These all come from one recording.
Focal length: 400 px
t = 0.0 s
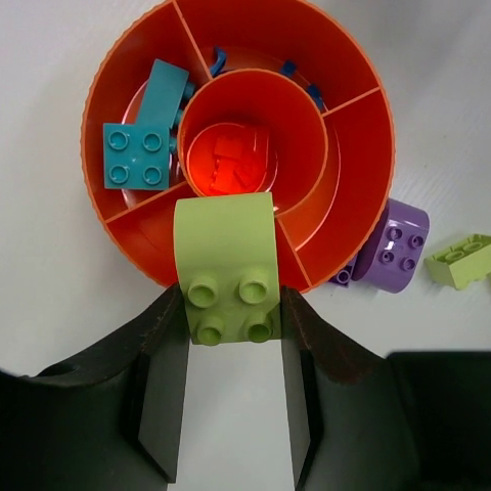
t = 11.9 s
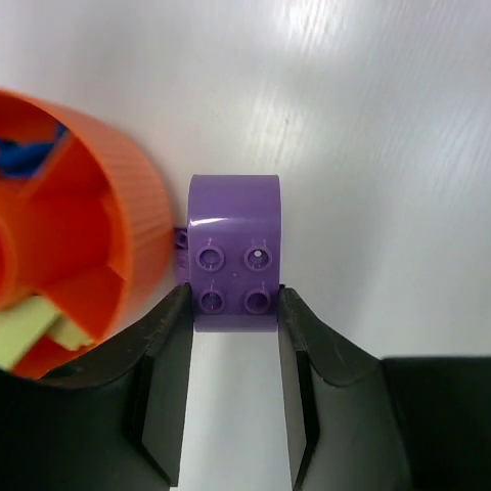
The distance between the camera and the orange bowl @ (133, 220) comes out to 20.0 centimeters.
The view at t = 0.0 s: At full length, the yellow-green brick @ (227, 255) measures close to 5.1 centimeters.
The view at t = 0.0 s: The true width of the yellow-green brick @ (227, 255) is 3.3 centimeters.
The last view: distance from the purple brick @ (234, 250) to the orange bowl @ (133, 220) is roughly 8.6 centimeters
